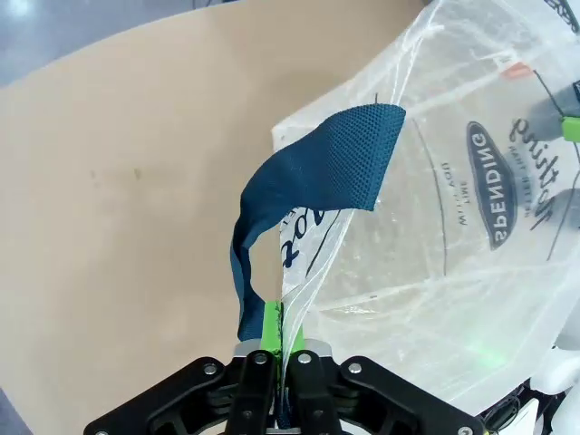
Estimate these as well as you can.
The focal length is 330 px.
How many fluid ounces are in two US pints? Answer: Two US pints equal 32 US fluid ounces.
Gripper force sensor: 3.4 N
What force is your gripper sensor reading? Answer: 3.4 N
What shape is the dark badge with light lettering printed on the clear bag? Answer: A pointed oval
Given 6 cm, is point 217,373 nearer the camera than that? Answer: No
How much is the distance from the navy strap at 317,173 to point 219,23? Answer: 37 cm
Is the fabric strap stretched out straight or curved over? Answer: The strap is curved over in a loop.
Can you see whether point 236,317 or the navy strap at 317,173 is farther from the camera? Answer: Point 236,317
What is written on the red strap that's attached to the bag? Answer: The strap is dark blue rather than red, and no writing is visible on it.
